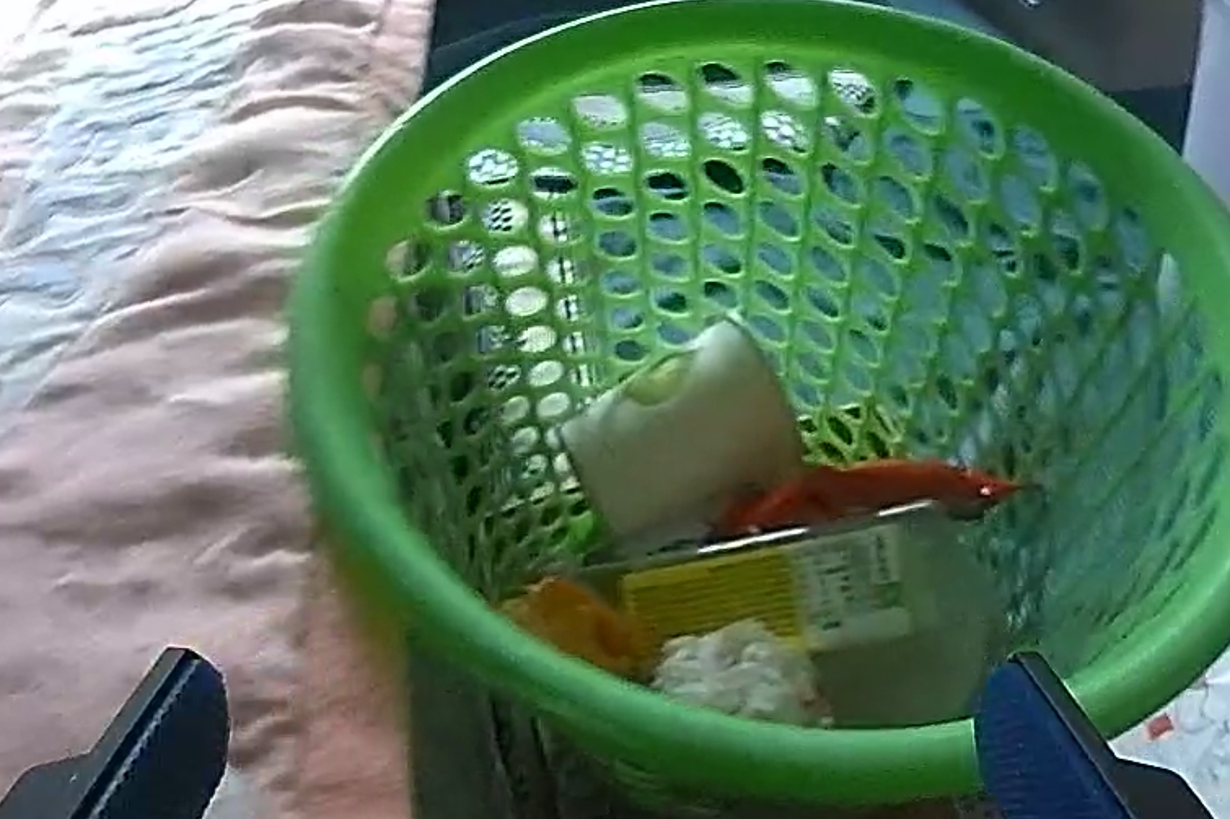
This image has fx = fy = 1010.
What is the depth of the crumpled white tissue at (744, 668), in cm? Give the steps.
Physical size ≈ 4.9 cm
Opposite edges: (664, 649), (817, 686)
Size in the image = √((817 - 664)² + (686 - 649)²) = 157 px
Distance = focal length × physical size / size in the image = 1010 × 4.9 / 157 = 31.5 cm
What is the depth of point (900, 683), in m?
0.306
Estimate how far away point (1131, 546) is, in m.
0.273
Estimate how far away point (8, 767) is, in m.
0.181
